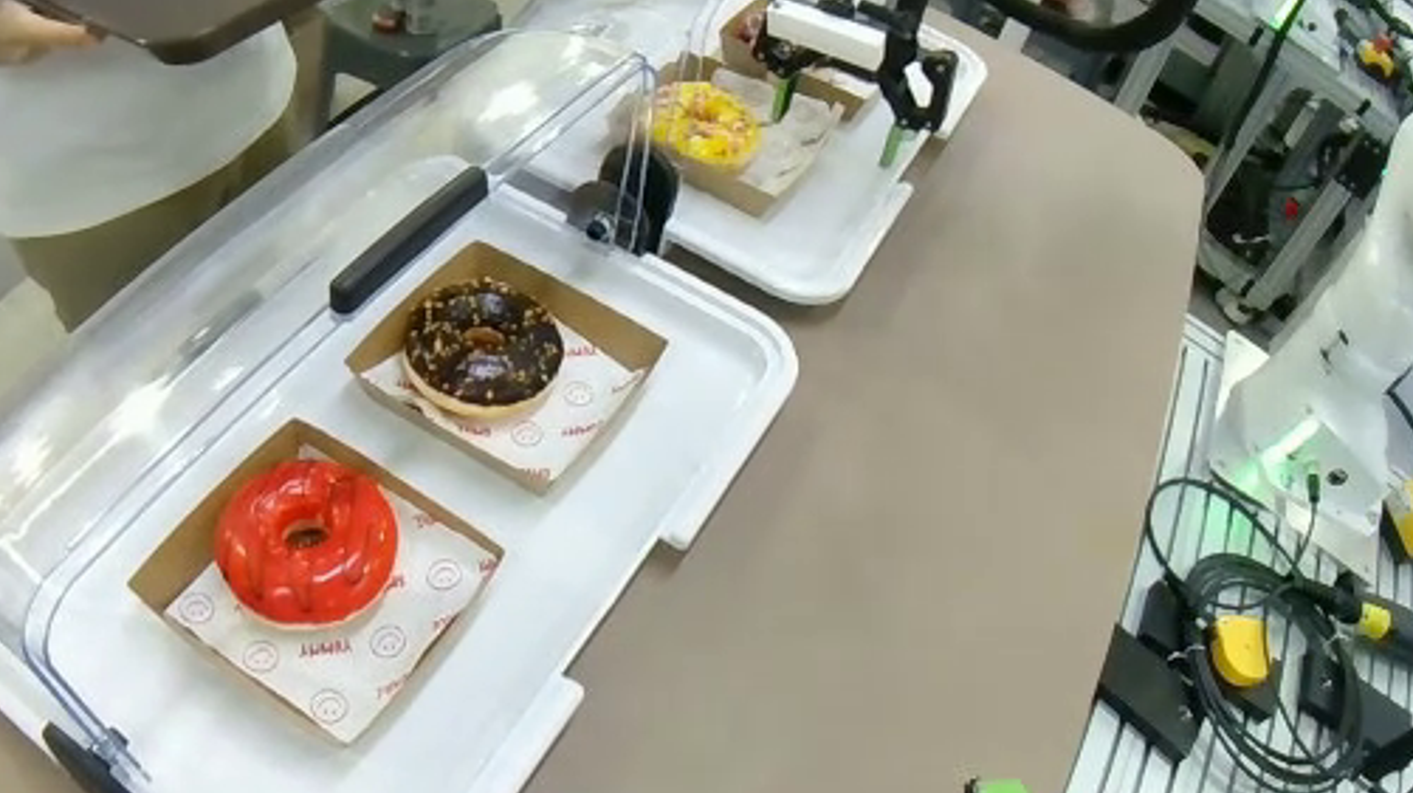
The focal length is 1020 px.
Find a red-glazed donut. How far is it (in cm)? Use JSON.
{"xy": [306, 534], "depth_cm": 49.7}
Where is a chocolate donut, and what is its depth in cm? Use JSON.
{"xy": [483, 345], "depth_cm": 57.6}
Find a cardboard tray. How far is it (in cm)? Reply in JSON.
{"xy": [607, 328], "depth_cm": 60.9}
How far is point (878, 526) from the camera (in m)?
0.589
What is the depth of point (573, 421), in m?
0.579
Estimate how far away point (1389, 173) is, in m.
0.684
